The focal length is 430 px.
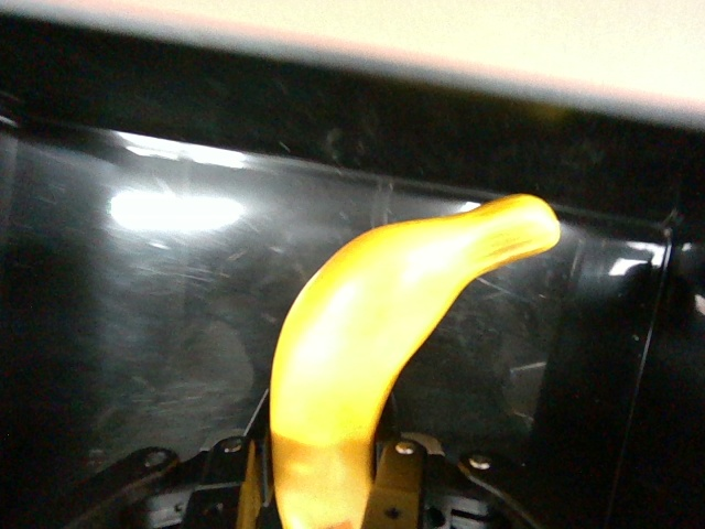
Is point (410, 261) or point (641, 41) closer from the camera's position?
point (410, 261)

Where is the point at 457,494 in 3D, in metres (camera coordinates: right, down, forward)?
(0.025, 0.056, 0.105)

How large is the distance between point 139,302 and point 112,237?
3.2cm

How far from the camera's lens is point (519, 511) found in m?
0.091

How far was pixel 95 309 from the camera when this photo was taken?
0.194m

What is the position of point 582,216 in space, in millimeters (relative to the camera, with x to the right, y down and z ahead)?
(98, -23, 183)

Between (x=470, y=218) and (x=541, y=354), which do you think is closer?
(x=470, y=218)

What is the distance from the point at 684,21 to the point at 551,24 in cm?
5.7

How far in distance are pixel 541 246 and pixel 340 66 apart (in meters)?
0.078

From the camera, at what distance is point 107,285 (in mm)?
193

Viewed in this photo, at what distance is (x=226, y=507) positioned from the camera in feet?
0.286

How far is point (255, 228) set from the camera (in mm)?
188

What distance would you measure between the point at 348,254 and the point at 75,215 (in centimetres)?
14.5

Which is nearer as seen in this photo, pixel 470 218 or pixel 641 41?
pixel 470 218

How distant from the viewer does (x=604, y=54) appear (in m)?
0.139

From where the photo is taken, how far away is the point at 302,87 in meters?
0.134

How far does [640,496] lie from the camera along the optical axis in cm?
18.1

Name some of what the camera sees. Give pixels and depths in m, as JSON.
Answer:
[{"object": "glossy box floor", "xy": [142, 309], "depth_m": 0.193}, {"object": "banana", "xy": [375, 332], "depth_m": 0.114}]
